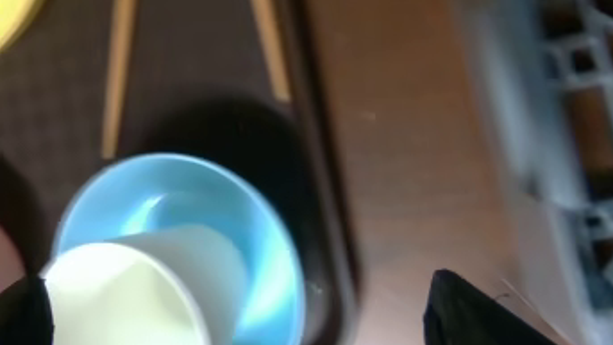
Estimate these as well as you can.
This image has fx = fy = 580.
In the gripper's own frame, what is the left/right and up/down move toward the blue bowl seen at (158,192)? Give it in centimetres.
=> Left 3.5 cm, down 8.5 cm.
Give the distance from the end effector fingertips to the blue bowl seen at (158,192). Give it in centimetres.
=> 19.7 cm.
